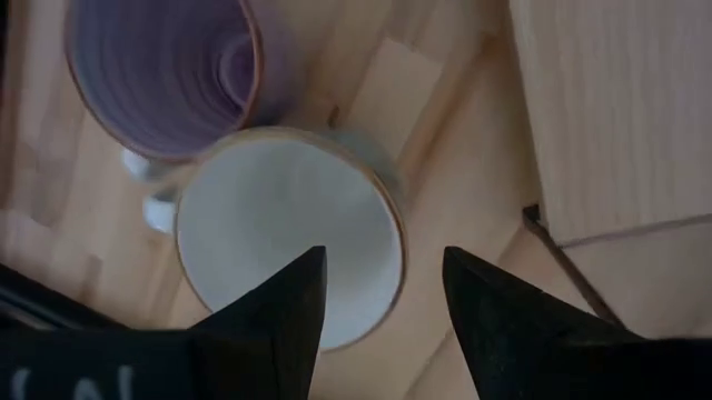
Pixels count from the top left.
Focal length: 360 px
Which way would a fan aimed from the white mug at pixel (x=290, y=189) at the white handle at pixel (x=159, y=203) push the air, right or left as seen by the camera?
left

Swiping on a touchscreen showing this image from the white handle straight over to the white mug, would the swipe go right or left?
right

